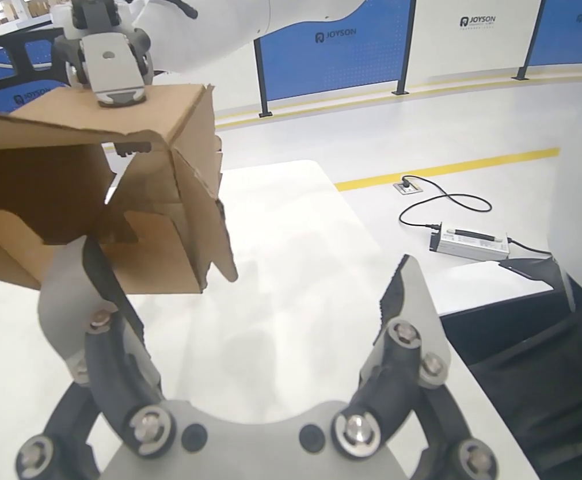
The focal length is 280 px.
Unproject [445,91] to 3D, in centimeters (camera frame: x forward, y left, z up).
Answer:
(302.8, -163.0, 156.0)

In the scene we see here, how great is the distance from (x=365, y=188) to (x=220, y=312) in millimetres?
1496

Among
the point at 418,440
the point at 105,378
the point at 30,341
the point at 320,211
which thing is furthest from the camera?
the point at 320,211

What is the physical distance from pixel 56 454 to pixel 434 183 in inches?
73.61

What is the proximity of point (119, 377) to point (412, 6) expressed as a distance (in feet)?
11.575

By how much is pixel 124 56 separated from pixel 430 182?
70.76 inches

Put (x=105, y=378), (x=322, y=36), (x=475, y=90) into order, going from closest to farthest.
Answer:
(x=105, y=378), (x=322, y=36), (x=475, y=90)

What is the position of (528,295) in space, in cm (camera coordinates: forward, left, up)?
(59.8, -49.0, -11.5)

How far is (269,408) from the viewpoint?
9.44 inches

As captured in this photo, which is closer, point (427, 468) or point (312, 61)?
point (427, 468)

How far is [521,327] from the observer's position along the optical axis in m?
0.584

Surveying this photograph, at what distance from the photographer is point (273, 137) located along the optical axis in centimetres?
245.3

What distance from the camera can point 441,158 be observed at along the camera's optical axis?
6.174 feet

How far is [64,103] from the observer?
124 mm

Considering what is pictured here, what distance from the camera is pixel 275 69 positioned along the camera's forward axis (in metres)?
2.702

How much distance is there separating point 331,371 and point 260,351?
0.074m

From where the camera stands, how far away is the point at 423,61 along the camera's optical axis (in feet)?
9.677

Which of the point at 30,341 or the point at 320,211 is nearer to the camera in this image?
the point at 30,341

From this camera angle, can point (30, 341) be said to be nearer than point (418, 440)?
No

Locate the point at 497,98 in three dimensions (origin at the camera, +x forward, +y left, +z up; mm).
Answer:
(2739, -1962, 1344)

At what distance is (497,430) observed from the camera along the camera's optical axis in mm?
226

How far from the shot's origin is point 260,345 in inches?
11.38

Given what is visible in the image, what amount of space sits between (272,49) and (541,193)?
2401 mm
